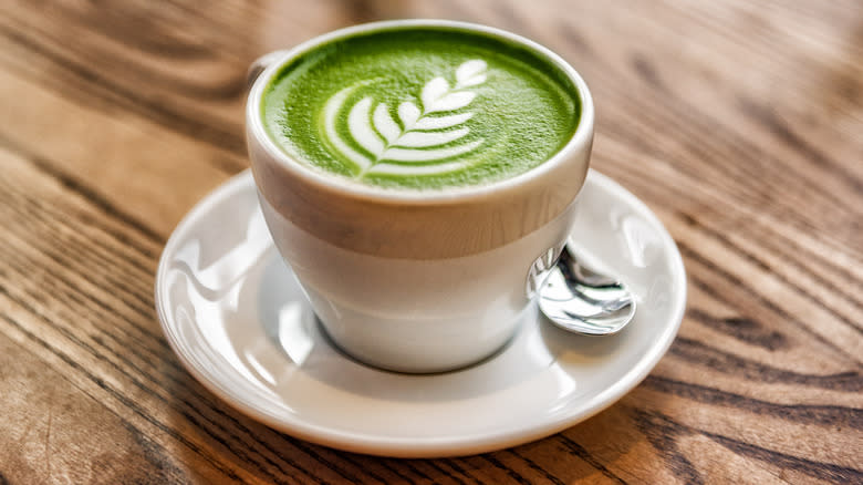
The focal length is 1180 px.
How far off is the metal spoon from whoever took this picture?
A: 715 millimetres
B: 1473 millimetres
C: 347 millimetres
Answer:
C
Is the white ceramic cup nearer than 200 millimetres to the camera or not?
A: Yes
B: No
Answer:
B
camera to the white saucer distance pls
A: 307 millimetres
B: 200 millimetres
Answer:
A
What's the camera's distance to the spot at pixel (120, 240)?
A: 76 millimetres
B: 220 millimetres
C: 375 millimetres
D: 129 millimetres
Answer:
C
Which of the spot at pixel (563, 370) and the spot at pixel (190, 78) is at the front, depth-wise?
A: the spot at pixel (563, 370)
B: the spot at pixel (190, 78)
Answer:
A
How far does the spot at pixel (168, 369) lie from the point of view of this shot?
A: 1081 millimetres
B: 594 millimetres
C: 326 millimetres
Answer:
C
